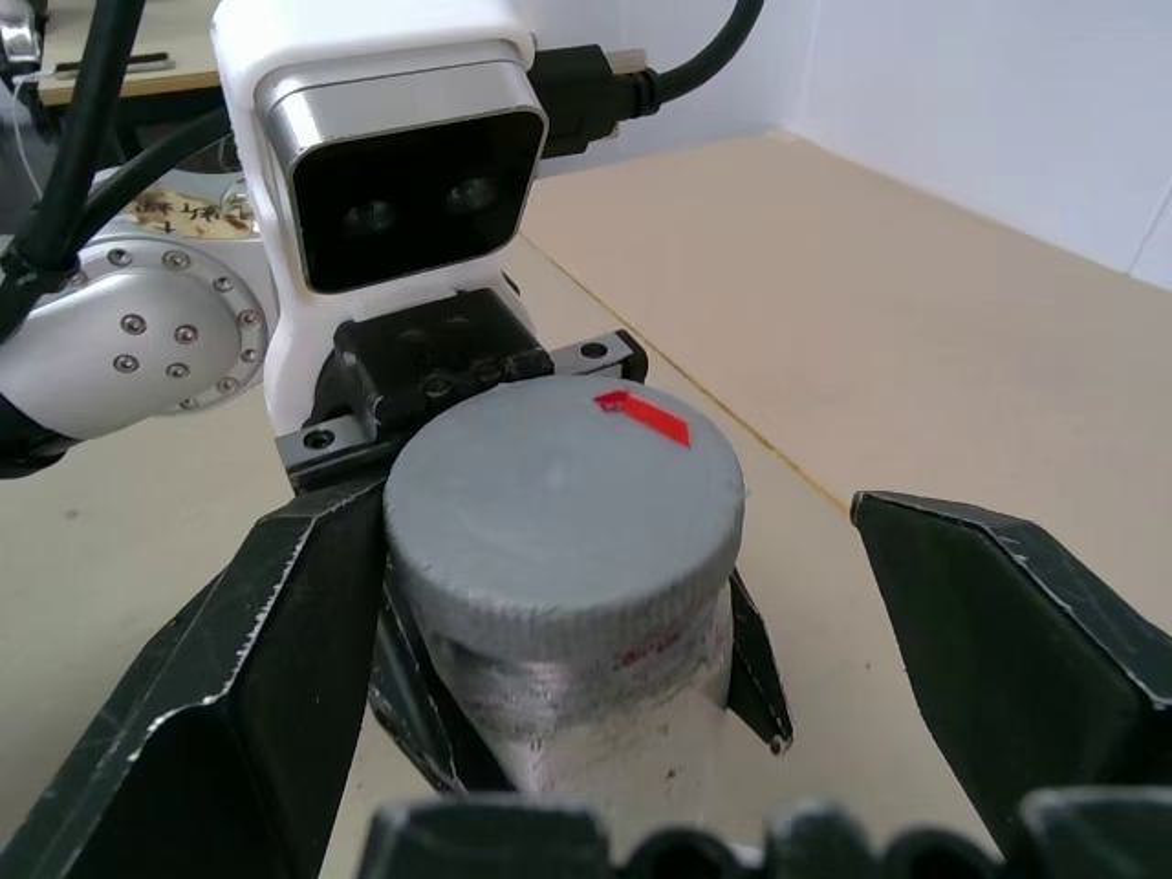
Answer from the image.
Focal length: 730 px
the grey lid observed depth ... 88 mm
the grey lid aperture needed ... 44 mm
